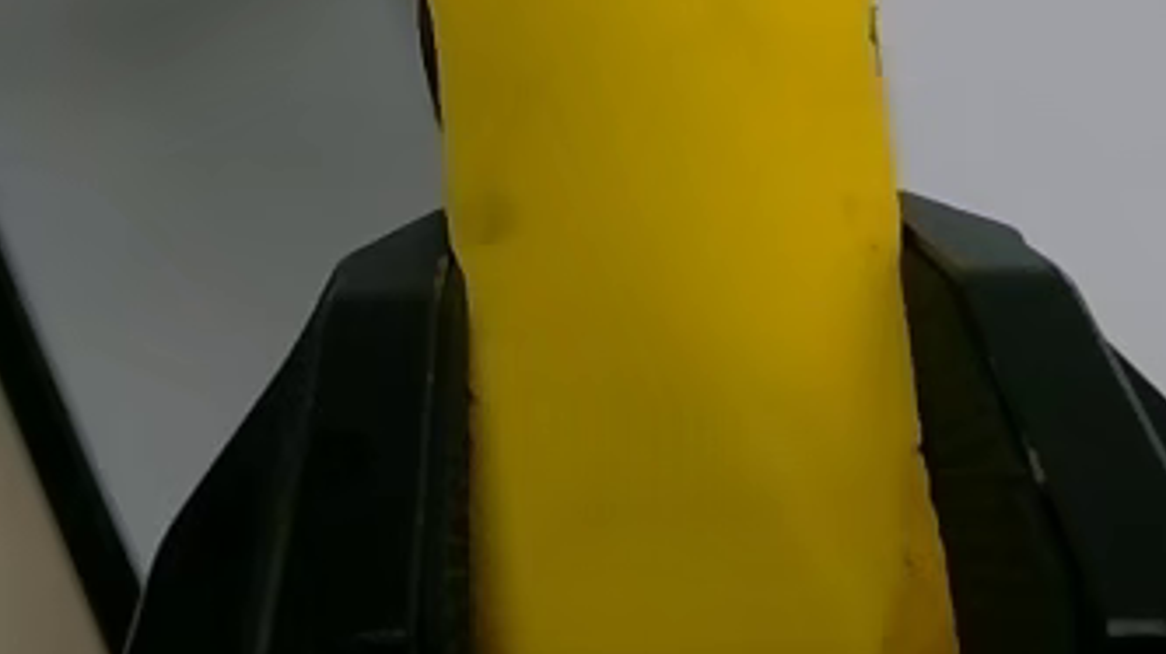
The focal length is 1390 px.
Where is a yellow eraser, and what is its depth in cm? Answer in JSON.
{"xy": [705, 554], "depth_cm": 7.6}
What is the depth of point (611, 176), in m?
0.09
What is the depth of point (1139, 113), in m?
0.11
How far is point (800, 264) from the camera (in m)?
0.08
